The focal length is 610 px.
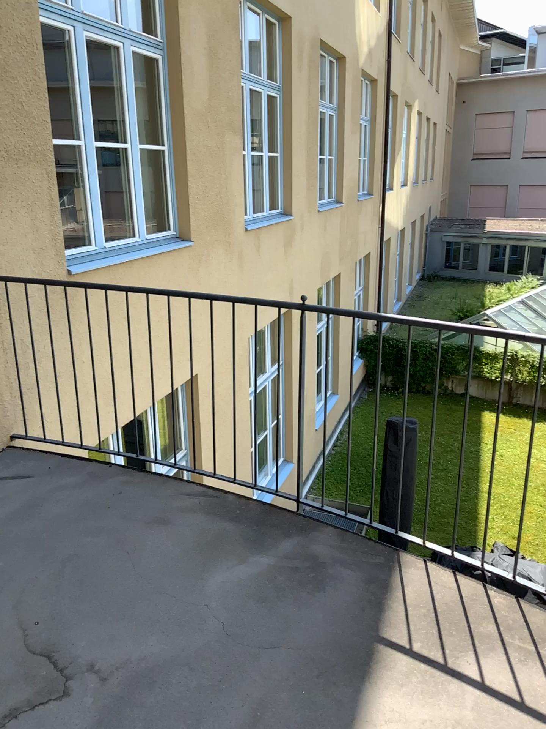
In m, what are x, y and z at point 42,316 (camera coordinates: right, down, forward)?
(-1.47, -0.26, 3.88)

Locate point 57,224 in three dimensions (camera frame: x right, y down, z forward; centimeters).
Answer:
(-136, -83, 383)

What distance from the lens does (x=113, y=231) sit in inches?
181

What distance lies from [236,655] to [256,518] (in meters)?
0.84

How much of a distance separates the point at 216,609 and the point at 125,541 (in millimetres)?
621

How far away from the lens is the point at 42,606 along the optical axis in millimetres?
2299

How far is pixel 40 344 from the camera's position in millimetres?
3889

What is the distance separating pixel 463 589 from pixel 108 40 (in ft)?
13.7

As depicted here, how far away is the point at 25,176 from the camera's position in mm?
3580

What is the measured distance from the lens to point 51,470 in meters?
3.35

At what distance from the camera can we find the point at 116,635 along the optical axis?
2.16 meters

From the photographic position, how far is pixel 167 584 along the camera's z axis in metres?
2.41

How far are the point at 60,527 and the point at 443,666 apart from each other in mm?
1755

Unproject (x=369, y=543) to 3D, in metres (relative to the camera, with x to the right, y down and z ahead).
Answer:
(0.43, 0.82, 2.65)

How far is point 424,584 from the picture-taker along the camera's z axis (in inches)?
94.1

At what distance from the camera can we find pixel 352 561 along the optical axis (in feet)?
8.34

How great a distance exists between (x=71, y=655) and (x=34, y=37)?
3.29m

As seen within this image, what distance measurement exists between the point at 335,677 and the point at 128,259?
351 cm

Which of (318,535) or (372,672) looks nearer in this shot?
(372,672)
